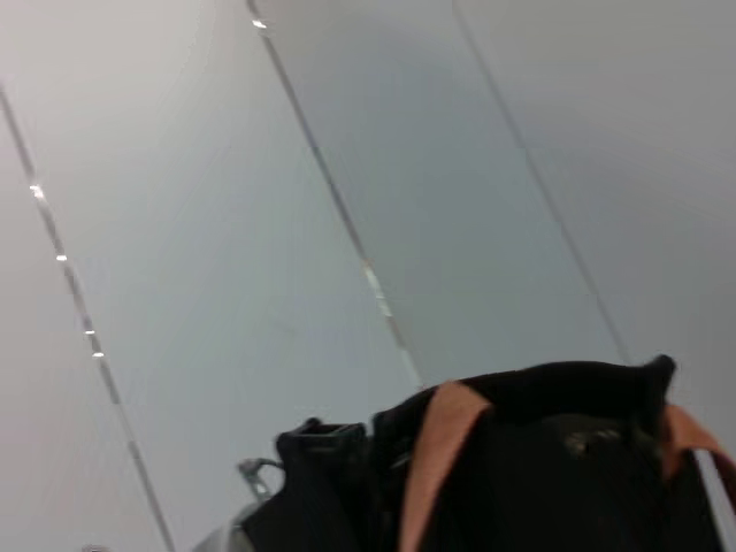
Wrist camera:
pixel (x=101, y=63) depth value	96.6 centimetres
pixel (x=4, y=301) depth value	84.0 centimetres
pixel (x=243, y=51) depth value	106.3 centimetres
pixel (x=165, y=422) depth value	88.1 centimetres
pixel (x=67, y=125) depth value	92.6 centimetres
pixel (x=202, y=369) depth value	91.7 centimetres
